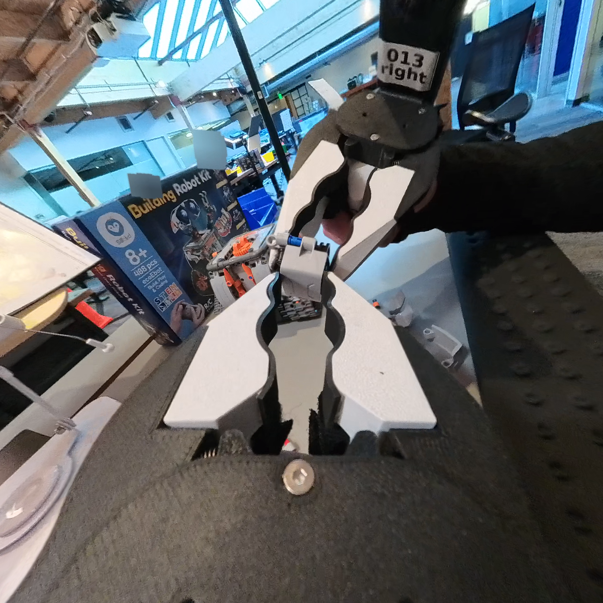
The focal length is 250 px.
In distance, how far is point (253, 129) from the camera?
312.1cm

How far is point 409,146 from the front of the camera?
170mm

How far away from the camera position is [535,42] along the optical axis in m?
3.53

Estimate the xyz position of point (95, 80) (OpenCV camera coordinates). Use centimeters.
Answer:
(-401.8, -429.3, 492.2)

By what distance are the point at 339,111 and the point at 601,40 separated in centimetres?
469.9

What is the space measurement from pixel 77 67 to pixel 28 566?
20.251ft

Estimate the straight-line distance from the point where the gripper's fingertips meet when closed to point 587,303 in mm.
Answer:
240

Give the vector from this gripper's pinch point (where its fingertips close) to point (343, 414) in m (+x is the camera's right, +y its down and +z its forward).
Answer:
(0.011, 0.047, -0.082)

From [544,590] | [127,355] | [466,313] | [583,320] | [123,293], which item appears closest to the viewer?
[544,590]

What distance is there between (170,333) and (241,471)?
1.336 feet

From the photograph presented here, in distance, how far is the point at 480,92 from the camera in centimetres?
179.7

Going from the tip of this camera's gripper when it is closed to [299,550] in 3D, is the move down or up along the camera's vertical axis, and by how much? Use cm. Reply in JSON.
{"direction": "down", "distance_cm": 5.5}

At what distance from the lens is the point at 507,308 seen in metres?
0.23

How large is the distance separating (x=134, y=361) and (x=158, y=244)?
21.0cm

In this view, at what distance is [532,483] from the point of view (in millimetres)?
139

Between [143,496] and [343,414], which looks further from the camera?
[343,414]

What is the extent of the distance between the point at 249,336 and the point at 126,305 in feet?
1.26

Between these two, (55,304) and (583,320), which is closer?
(583,320)

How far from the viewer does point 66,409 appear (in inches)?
15.60

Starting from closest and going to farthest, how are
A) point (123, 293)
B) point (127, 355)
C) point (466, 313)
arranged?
point (466, 313)
point (123, 293)
point (127, 355)

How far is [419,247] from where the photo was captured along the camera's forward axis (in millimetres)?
393

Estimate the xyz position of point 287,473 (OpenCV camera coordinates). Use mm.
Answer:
(-3, 34, 51)

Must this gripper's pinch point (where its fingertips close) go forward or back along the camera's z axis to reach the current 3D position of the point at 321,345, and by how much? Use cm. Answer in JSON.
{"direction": "forward", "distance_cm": 15.5}

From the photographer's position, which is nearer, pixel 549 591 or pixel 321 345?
pixel 549 591

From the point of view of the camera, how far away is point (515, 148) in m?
0.25

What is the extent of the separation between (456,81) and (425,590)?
18.022 feet

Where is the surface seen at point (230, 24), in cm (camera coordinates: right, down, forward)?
(-33.0, -129.9, 118.4)
